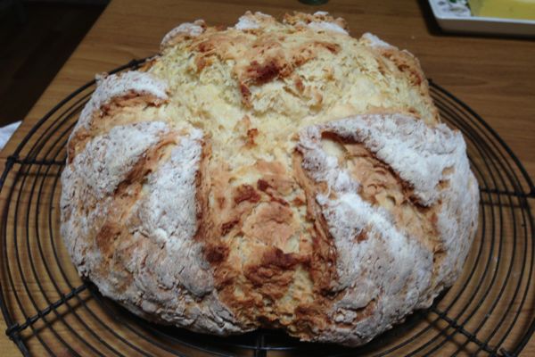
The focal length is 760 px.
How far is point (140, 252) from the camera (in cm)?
39.5
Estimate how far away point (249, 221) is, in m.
0.395
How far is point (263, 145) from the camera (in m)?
0.410
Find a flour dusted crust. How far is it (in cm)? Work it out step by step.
Position in the image: (267, 183)
Edges: (64, 172), (478, 194)
Span in the image = sqrt((478 - 64)^2 + (194 - 172)^2) = 415 px
True span ≈ 22.0 cm
Depth = focal length * true span / span in the image = 760 * 22.0 / 415 = 40.3 cm
